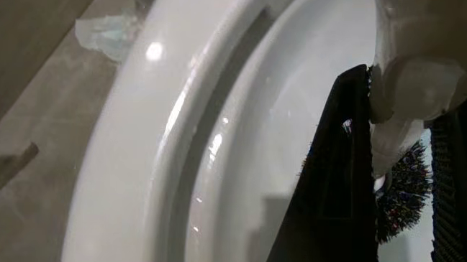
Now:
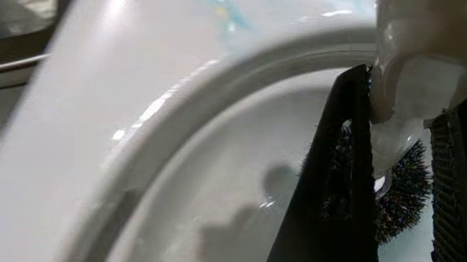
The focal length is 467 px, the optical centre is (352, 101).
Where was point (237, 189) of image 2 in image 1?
[344, 42]
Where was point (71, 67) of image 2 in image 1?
out of view
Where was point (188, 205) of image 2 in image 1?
[305, 43]
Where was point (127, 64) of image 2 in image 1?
out of view
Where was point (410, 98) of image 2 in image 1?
on the gripper
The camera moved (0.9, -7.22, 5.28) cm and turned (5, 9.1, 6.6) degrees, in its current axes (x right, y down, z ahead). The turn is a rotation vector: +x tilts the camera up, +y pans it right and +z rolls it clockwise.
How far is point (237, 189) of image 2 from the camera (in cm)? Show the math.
Same point in image 1: (344, 42)
Lens distortion: small
With the camera's turn undone = (344, 42) rotated by (-5, -9.1, -6.6) degrees = (265, 88)
Disparity in y = 88 - 189 = -101 px
Pixels from centre = 88 - 101 = -13 px
Depth = (focal length * move down - pixels from centre * move ahead) / disparity = (467 * (-7.22) - (-13) * 5.28) / (-101) = (-3371.74 - (-68.64)) / (-101) = -3303.1 / (-101) = 32.7 cm
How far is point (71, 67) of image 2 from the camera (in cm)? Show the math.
Same point in image 1: out of view, so can't triangulate
Estimated depth ~ 21.2 cm
